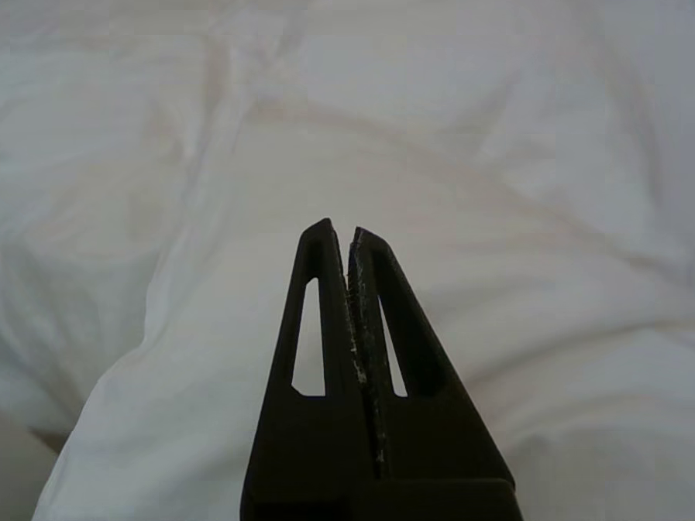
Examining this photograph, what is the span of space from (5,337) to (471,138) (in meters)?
0.381

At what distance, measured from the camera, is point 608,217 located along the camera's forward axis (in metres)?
0.310

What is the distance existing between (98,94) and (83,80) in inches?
1.72

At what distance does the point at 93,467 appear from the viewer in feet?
0.606

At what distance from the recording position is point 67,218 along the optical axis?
371 millimetres

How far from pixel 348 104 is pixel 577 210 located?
160mm

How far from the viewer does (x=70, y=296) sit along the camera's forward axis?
337 millimetres

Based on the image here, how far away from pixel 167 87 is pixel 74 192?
156 mm

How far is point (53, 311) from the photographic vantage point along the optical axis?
13.57 inches

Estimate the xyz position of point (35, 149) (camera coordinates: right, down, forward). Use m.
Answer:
(-0.283, -0.101, 0.428)

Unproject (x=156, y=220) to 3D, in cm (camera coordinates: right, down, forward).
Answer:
(-14.4, -3.0, 36.3)

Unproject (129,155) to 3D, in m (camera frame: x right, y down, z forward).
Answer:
(-0.188, -0.091, 0.414)

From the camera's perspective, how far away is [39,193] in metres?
0.395

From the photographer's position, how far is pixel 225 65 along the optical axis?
1.693ft

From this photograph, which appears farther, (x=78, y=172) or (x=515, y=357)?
(x=78, y=172)

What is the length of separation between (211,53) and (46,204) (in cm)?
24.8

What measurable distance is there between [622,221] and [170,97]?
1.310 ft

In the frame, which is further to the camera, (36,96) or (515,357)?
(36,96)

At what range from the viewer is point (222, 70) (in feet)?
1.672

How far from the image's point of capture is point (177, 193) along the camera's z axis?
37.8 cm
